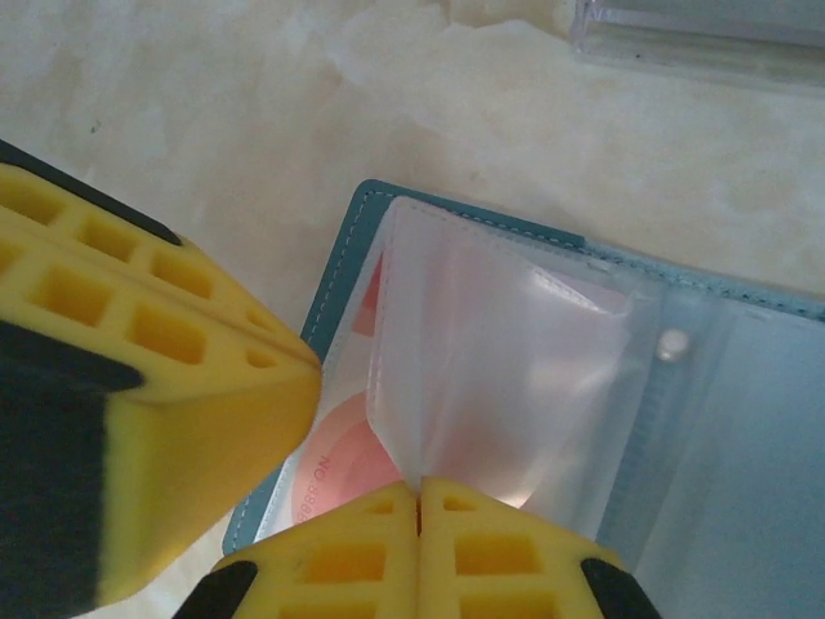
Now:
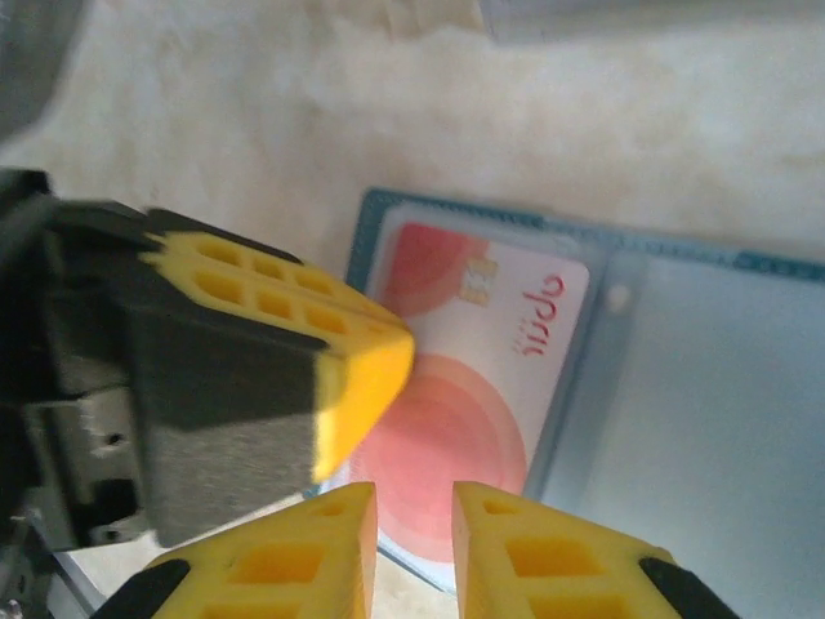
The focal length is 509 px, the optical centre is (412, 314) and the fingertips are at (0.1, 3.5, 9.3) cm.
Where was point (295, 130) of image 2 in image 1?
[303, 95]
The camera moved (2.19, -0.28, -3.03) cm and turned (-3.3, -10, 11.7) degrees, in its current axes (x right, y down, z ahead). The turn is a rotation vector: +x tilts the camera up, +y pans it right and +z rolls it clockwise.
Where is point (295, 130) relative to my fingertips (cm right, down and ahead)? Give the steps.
In image 1: (303, 95)
Lens distortion: small
Corrected for the turn = (303, 95) rotated by (3.3, 10, -11.7) degrees = (347, 84)
Shift in x = 347 - 295 = 52 px
Pixels from centre = 347 - 412 = -65 px
Depth = (focal length · move right - pixels from centre · move ahead) / shift = (509 · 2.19 - (-65) · (-3.03)) / 52 = (1114.71 - 196.95) / 52 = 917.76 / 52 = 17.6 cm
Right of the camera = (x - centre x) · depth / focal length = (295 - 412) · 17.6 / 509 = -4.0 cm
Down from the camera = (y - centre y) · depth / focal length = (130 - 314) · 17.6 / 509 = -6.4 cm
From the fingertips = (right, down, depth) - fingertips = (-4.0, -6.4, 17.6) - (0.1, 3.5, 9.3) = (-4.1, -9.9, 8.3) cm
Between the fingers? no
